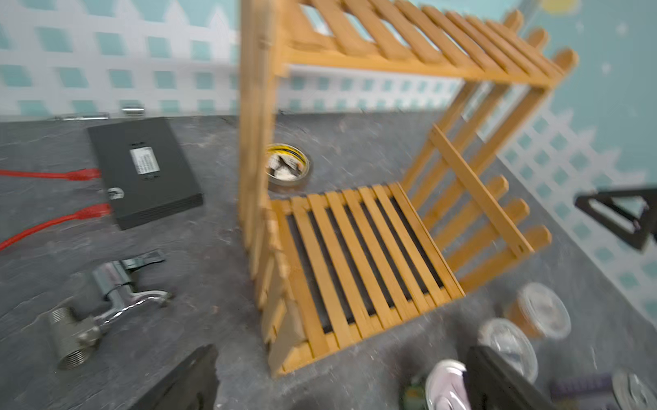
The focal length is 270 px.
Relative to the camera, pixel (596, 286) sits at a depth of 20.2 inches.
From the viewpoint of this photo, pixel (377, 138) is 24.1 inches away.
The estimated depth of pixel (387, 118) from the camera is 26.6 inches.
Pixel (111, 329) appears at a camera distance of 11.1 inches.
Pixel (38, 362) is at a depth of 10.0 inches.
Measured from the camera, pixel (72, 376) is 10.0 inches away.
The real-world distance between pixel (111, 329) and pixel (283, 380) is approximately 7.2 inches.
